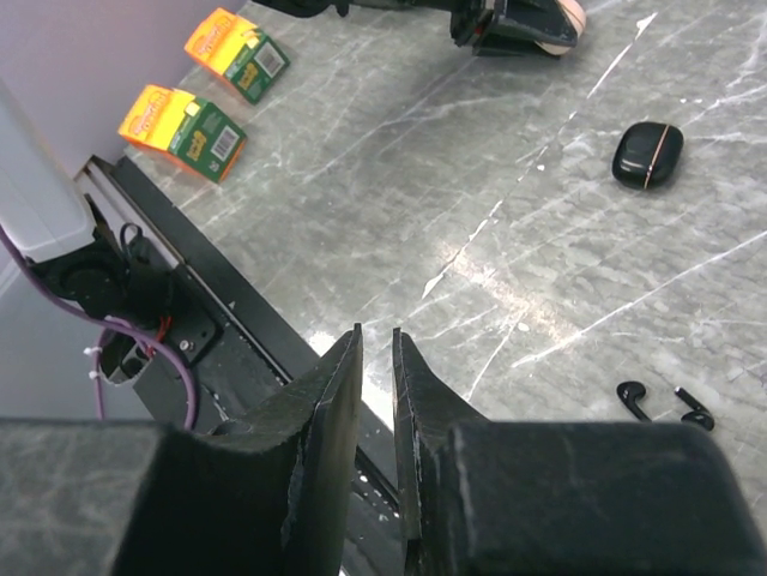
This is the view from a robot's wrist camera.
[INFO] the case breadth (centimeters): 4
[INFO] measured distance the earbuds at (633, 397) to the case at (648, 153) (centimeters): 18
